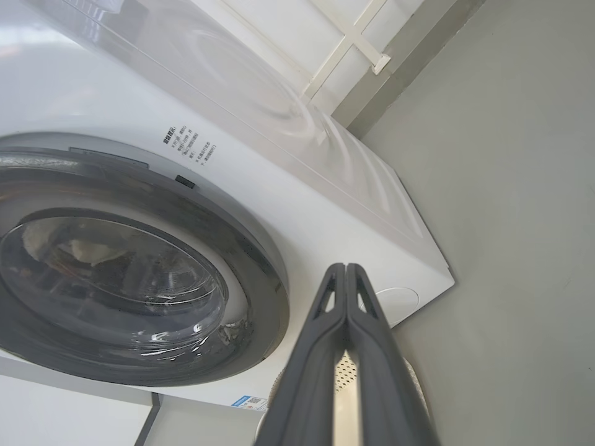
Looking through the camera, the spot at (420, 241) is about 490 millimeters away.
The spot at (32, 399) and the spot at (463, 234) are 1811 millimeters apart.
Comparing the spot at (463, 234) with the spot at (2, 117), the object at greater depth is the spot at (463, 234).
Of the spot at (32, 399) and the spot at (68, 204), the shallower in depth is the spot at (68, 204).
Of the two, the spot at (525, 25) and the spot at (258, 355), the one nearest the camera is the spot at (258, 355).
